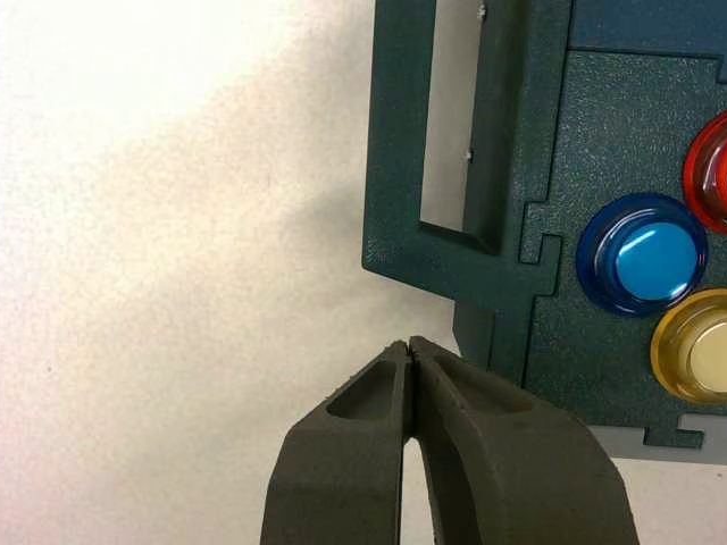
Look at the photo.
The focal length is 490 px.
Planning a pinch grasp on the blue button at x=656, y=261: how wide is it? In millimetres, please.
About 20 millimetres.

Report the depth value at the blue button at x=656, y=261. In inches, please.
About 4.9 inches.

